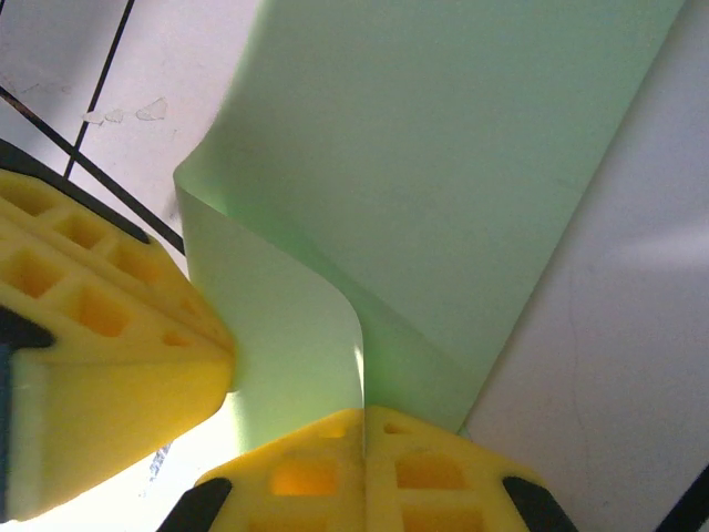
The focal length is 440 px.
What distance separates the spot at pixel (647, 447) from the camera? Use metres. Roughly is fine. About 0.07 metres
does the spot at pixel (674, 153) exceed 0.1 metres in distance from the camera No
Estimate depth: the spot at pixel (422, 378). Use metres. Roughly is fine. About 0.09 metres
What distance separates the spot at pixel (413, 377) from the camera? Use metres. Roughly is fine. About 0.09 metres
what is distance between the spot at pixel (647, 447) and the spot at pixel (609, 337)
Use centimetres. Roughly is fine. About 2 centimetres
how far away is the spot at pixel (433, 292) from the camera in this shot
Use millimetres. About 91 millimetres
